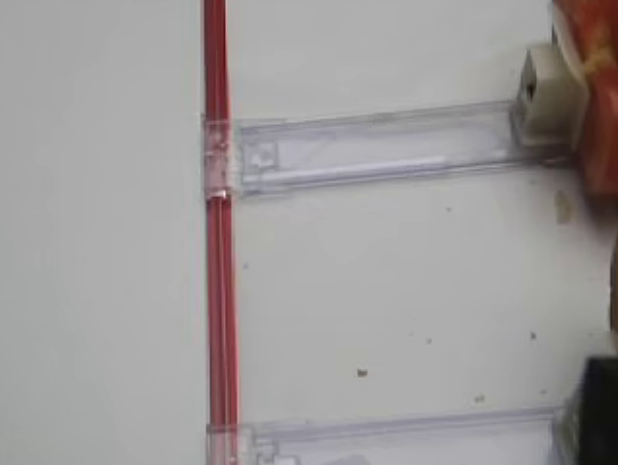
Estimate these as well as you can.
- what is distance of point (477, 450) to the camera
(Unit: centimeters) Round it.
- 32 centimeters
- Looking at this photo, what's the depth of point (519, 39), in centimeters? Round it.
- 42 centimeters
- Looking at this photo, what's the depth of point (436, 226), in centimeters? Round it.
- 37 centimeters
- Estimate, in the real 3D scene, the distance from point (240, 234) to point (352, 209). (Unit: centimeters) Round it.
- 5 centimeters
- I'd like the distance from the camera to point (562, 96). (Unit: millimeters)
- 349 millimeters
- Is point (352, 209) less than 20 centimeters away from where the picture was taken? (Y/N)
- N
